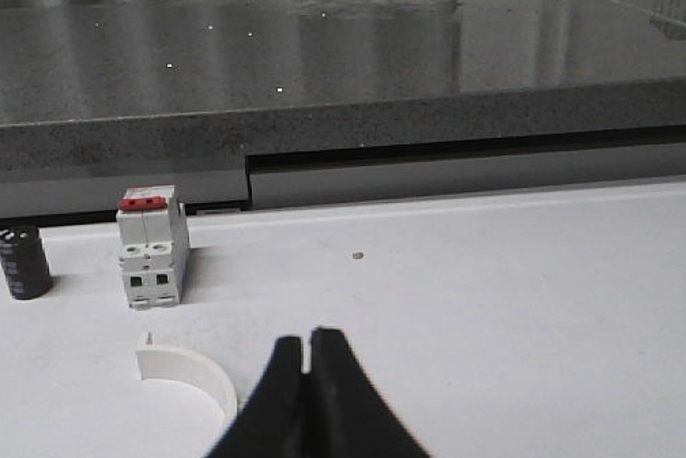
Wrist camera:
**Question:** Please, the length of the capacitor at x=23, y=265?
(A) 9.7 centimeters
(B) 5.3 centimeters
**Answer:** (B) 5.3 centimeters

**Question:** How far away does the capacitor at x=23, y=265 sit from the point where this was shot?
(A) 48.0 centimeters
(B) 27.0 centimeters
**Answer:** (A) 48.0 centimeters

